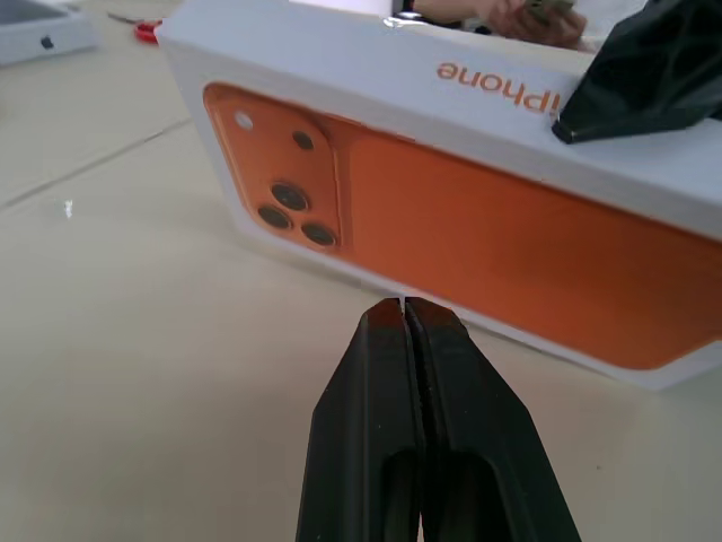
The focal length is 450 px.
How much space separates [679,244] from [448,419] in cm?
8.3

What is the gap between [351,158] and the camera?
0.426 feet

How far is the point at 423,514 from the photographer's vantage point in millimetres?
63

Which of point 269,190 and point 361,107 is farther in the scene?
point 269,190

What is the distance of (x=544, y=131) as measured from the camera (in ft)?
0.34

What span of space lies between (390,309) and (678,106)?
0.07 meters

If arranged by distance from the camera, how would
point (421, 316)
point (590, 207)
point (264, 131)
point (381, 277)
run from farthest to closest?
point (381, 277) > point (264, 131) > point (590, 207) > point (421, 316)

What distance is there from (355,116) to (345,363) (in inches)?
2.75

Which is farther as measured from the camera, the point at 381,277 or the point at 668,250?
the point at 381,277

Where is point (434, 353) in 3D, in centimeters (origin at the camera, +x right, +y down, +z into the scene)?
(1.2, 1.2, 7.0)

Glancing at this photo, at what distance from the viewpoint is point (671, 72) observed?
0.09 m

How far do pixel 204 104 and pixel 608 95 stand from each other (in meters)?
0.11

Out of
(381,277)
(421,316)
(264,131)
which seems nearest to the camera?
(421,316)

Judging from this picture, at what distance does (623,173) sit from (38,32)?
1.646ft

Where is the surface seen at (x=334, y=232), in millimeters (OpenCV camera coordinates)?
(-10, -16, 165)

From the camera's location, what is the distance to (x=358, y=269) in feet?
0.59

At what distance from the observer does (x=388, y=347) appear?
0.235ft

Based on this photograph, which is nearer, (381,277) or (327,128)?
(327,128)

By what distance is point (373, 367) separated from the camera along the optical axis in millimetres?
67

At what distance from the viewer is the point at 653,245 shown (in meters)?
0.11

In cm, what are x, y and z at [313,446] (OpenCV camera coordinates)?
(-0.6, 2.4, 6.1)

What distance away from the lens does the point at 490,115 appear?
10.4 centimetres

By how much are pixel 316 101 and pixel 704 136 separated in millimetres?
92
